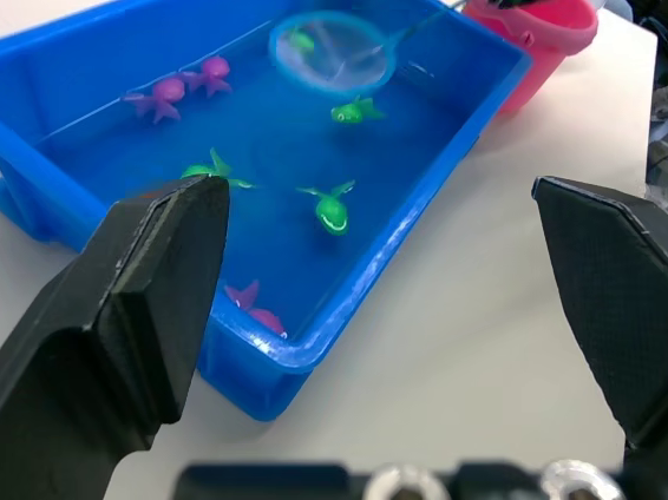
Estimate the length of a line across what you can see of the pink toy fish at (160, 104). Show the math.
True size ≈ 3.0 cm
Endpoints: (137, 114), (184, 94)
Size in the image = √((184 − 137)² + (114 − 94)²) = 51 px
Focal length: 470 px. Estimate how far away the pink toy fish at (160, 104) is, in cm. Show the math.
Depth = focal length × true size ÷ size in the image = 470 × 3.0 ÷ 51 = 27.6 cm
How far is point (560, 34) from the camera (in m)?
0.33
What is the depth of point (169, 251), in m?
0.06
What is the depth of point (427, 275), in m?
0.28
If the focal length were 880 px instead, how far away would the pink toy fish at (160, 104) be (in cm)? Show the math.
Depth = focal length × true size ÷ size in the image = 880 × 3.0 ÷ 51 = 51.8 cm
